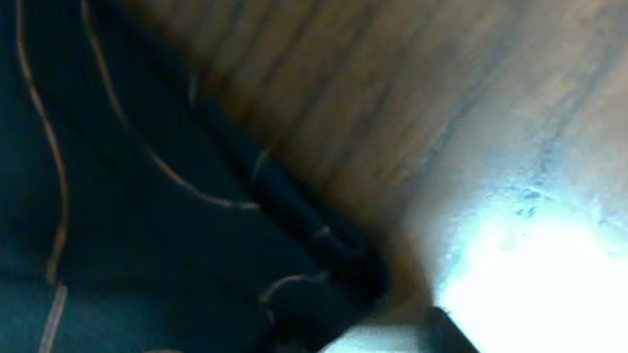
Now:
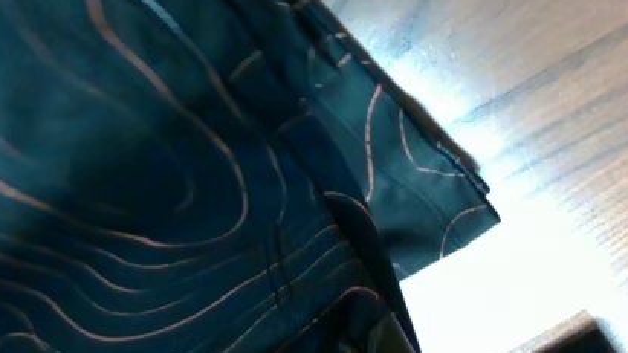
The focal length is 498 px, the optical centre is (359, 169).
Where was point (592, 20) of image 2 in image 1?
out of view
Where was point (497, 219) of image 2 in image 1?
out of view
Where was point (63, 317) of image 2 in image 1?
out of view
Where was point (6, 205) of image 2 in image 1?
out of view
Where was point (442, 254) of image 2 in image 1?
out of view
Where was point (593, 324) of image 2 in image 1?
out of view
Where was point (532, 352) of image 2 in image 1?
out of view
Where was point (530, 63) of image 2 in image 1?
out of view
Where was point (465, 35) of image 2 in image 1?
out of view
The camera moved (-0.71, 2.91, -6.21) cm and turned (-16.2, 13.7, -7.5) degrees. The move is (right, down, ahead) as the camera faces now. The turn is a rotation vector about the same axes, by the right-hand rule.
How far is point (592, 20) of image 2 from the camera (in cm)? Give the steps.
Match in image 1: out of view, so can't triangulate
Estimated depth ≈ 16.7 cm
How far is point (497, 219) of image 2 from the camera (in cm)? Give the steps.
Match in image 1: out of view, so can't triangulate
Estimated depth ≈ 21.0 cm
